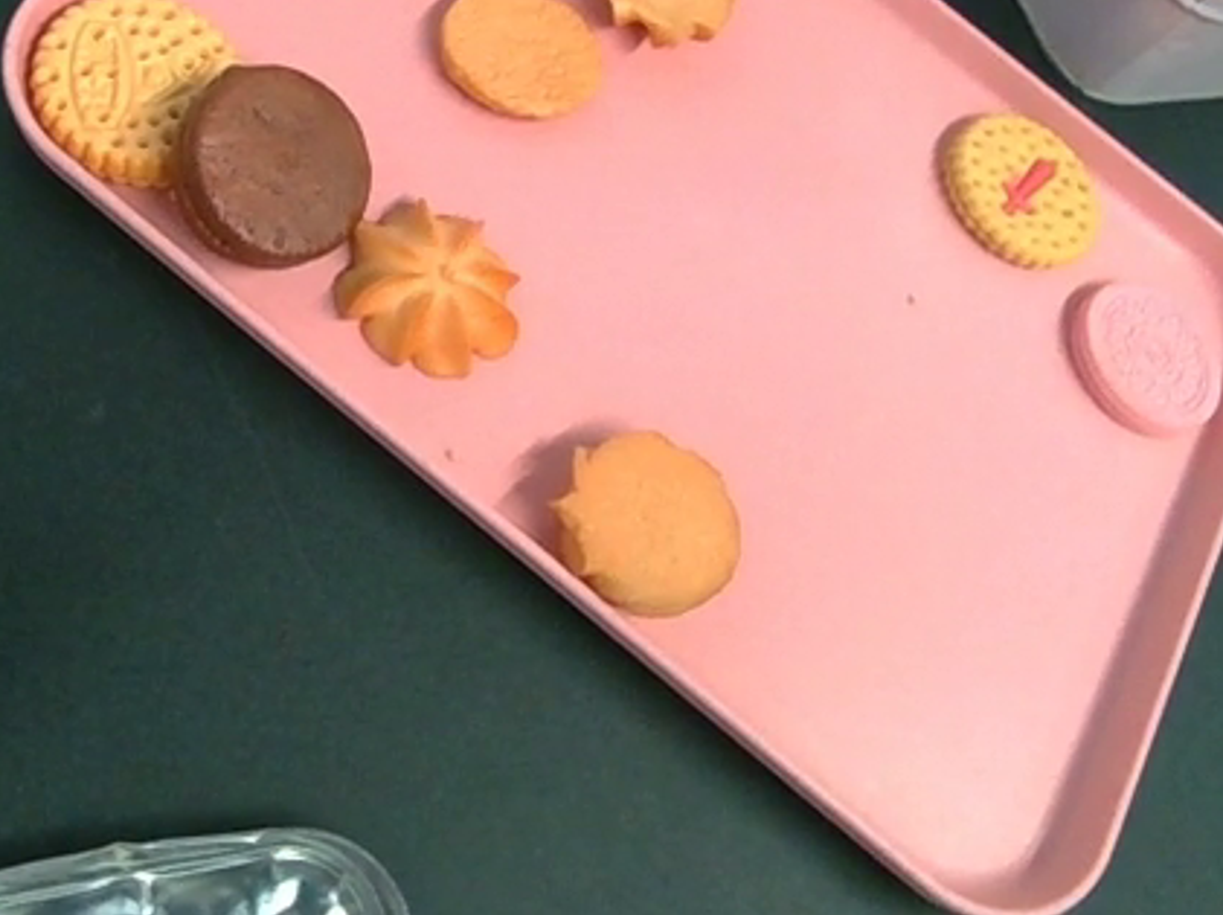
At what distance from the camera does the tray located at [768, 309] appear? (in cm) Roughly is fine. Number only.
32
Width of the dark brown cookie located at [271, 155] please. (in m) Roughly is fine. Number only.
0.04
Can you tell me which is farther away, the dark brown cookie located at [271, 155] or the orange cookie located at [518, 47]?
orange cookie
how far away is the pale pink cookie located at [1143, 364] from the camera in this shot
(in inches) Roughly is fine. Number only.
13
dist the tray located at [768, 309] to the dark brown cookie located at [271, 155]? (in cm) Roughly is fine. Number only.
13
